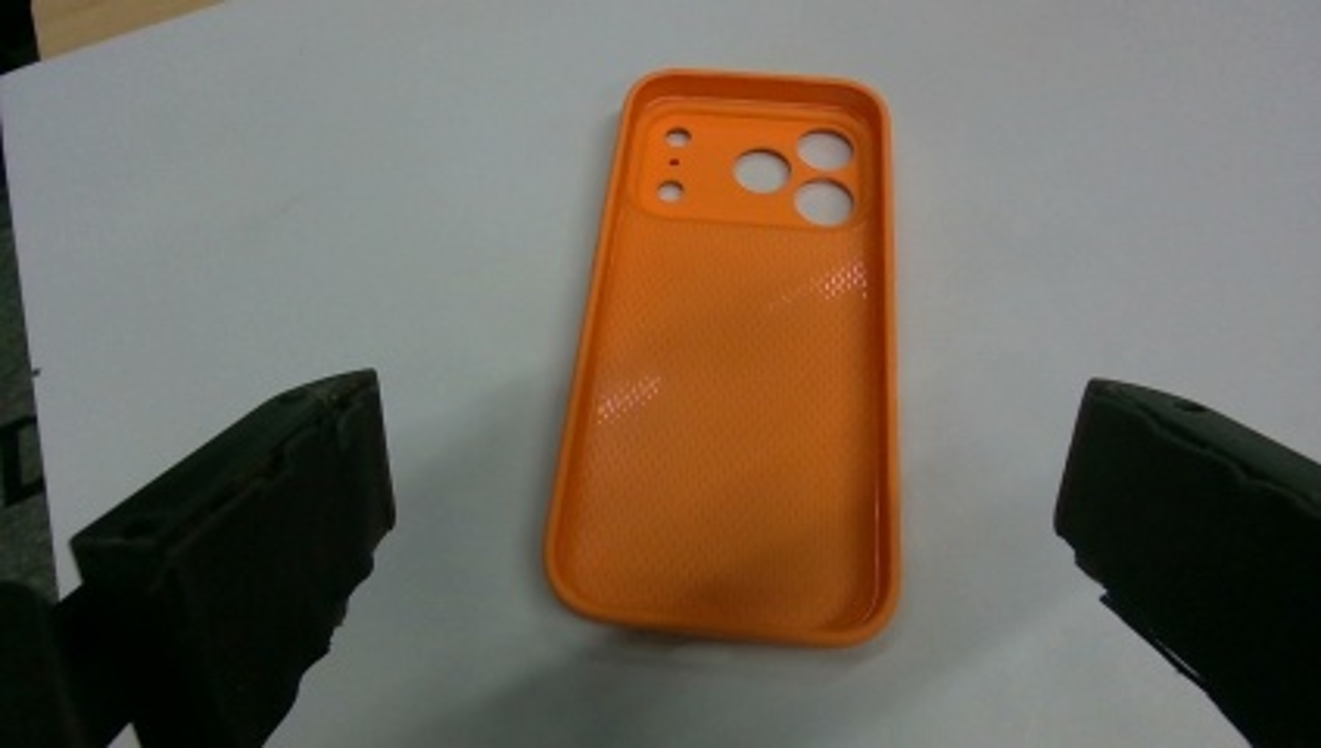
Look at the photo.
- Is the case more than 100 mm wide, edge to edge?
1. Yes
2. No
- 2
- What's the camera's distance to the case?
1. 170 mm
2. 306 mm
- 1
